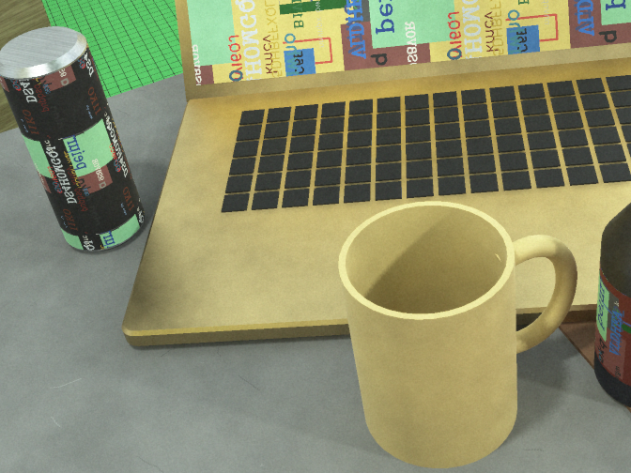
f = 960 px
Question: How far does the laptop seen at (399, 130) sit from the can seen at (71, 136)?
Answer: 21.1 centimetres

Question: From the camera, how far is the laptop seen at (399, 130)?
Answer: 62.8 centimetres

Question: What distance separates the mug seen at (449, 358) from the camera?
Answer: 39.6 centimetres

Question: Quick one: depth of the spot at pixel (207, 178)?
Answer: 62.1 centimetres

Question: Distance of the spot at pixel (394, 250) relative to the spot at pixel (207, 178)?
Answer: 20.7 centimetres

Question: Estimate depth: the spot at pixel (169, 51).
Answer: 278.2 centimetres

